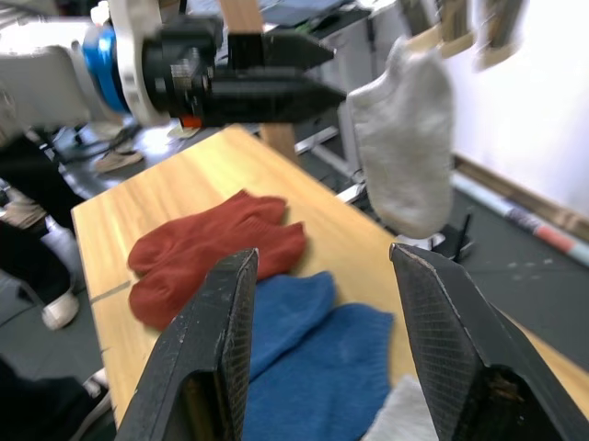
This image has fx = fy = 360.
**Question:** please estimate depth for the point at 221,293
**Answer:** roughly 2.9 in

**Question:** I want to know how far the point at 326,360 is from the point at 183,208.
**Answer:** roughly 11.7 in

**Question:** What's the camera's distance to the point at 326,360?
**Answer:** roughly 11.2 in

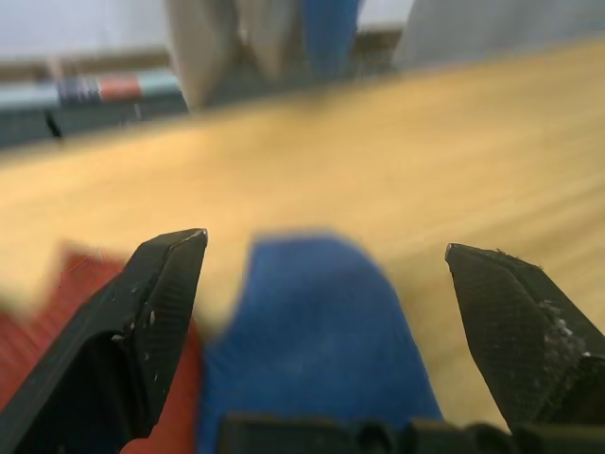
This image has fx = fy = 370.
**Question:** please estimate depth for the point at 79,315
**Answer:** roughly 2.6 in

**Question:** I want to know how far the point at 184,261 is from the point at 126,293.
**Answer:** roughly 0.7 in

**Question:** What's the camera's distance to the point at 161,252?
**Answer:** roughly 3.1 in

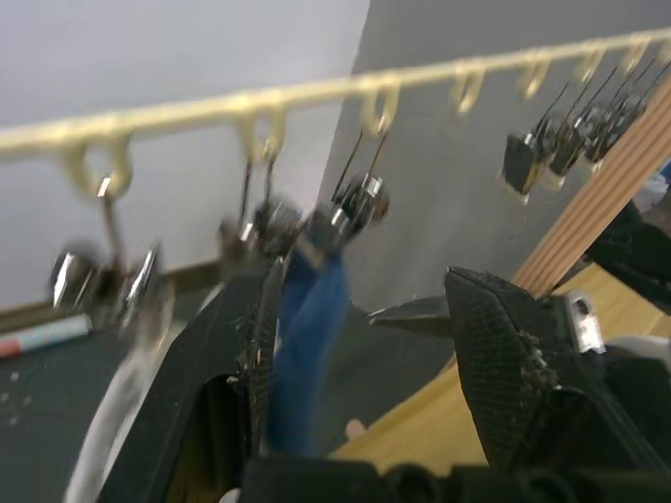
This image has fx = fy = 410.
**Question:** please estimate depth for the point at 540,427
**Answer:** roughly 2.5 in

**Question:** I want to know how far the point at 237,280 is from the point at 576,367.
**Answer:** roughly 2.5 in

**Question:** What's the camera's distance to the point at 482,418?
**Answer:** roughly 3.1 in

